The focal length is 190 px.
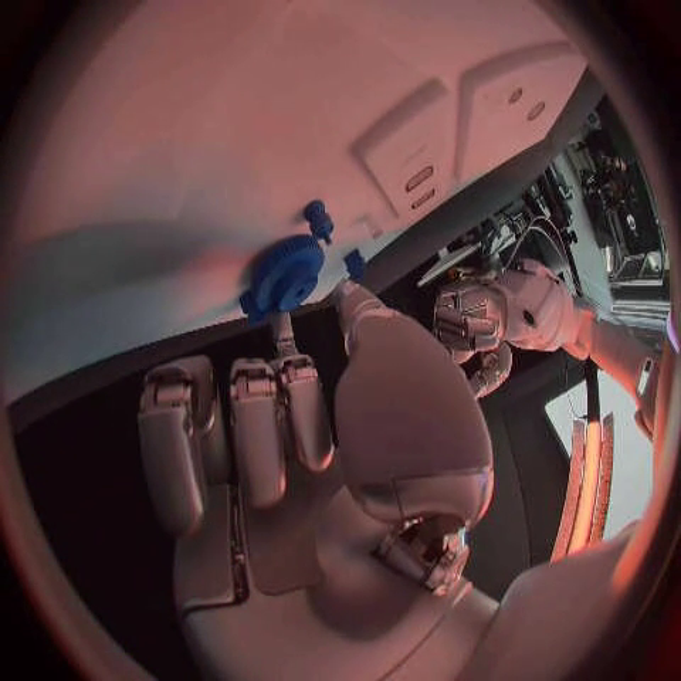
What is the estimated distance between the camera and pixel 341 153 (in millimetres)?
75

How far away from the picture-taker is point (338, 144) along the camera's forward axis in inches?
2.70

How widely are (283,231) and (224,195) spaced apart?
0.05 metres

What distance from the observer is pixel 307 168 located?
0.07 meters

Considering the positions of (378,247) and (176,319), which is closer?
(176,319)

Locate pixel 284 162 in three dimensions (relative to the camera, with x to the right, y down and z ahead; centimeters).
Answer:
(-2.1, -5.9, 6.4)

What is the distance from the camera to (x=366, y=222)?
0.15 m

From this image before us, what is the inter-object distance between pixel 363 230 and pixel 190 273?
14.3 centimetres

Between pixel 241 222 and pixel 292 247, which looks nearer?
pixel 241 222

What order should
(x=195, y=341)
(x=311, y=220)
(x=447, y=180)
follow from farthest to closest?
(x=195, y=341)
(x=447, y=180)
(x=311, y=220)

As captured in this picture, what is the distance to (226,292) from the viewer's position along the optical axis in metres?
0.13

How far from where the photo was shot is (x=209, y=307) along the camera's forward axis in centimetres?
12.9

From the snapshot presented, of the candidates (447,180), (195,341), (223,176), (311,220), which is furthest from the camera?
(195,341)

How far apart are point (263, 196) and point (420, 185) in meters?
0.12

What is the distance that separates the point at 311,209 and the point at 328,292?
0.671ft

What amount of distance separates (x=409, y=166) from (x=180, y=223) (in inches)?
4.82

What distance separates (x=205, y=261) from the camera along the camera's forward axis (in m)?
0.09

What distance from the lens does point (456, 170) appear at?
11.9cm

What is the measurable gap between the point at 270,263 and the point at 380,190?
88 millimetres

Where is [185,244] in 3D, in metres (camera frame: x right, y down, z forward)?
(-0.068, -0.035, 0.067)

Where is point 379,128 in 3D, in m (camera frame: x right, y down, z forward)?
(0.021, -0.079, 0.066)

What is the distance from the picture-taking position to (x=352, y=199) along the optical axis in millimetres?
114
